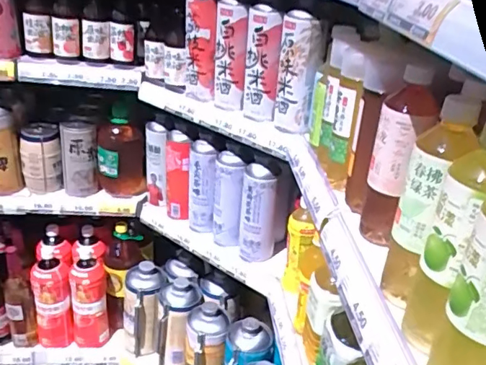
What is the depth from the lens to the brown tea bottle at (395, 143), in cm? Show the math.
Edge pixels: (429, 65), (362, 235)
Real size across the line of sight ≈ 21.1 cm
Apparent size = √((429 − 362)² + (235 − 65)²) = 183 px
Focal length ≈ 500 px
Distance from the camera = focal length × real size / apparent size = 500 × 21.1 / 183 = 57.7 cm
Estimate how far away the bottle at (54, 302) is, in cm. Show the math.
Edge pixels: (48, 245), (54, 347)
Real size across the line of sight ≈ 28.1 cm
Apparent size = √((54 − 48)² + (347 − 245)²) = 102 px
Distance from the camera = focal length × real size / apparent size = 500 × 28.1 / 102 = 137.7 cm
